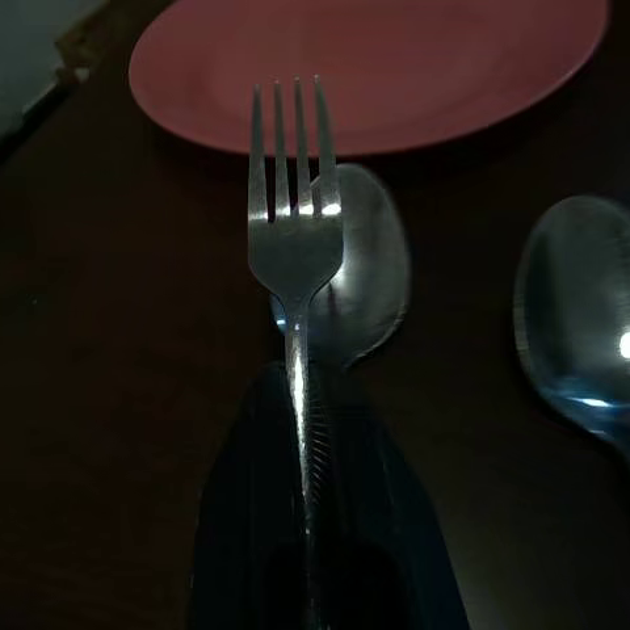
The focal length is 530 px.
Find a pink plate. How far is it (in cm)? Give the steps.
Pixel: (450, 71)
Opposite edges: (129, 77), (568, 77)
Size in pixels = 568 − 129 = 439 px
True size ≈ 17.7 cm
Depth = focal length × true size ÷ size in pixels = 530 × 17.7 ÷ 439 = 21.4 cm
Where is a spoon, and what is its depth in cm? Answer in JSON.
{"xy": [584, 298], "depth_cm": 12.1}
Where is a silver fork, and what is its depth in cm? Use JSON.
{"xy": [295, 248], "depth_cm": 12.6}
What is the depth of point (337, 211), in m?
0.13
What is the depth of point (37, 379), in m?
0.16
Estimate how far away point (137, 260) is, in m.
0.19
